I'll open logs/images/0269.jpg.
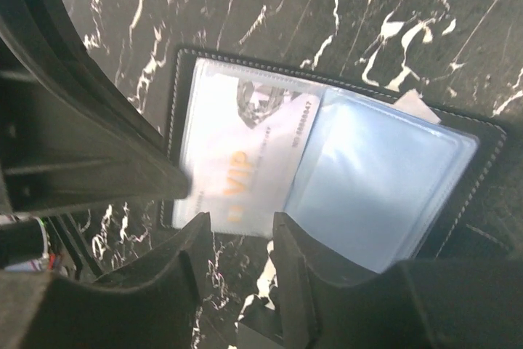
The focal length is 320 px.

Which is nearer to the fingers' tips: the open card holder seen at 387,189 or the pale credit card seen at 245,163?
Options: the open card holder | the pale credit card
the pale credit card
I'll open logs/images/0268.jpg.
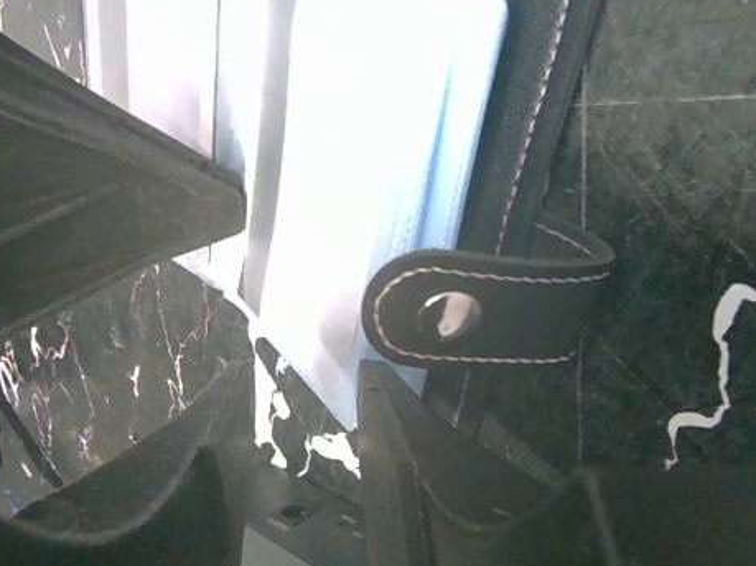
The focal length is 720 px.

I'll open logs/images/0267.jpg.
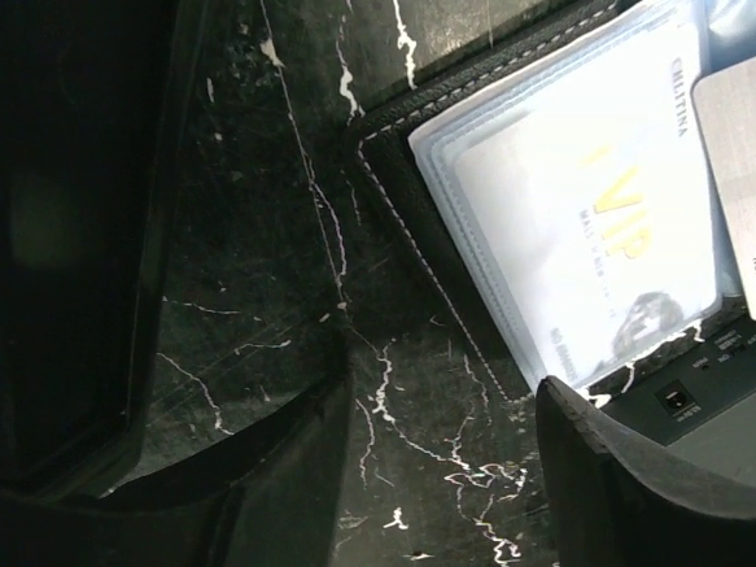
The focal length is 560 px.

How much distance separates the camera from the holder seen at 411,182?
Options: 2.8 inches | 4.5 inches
4.5 inches
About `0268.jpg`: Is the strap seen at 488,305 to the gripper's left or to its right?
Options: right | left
right
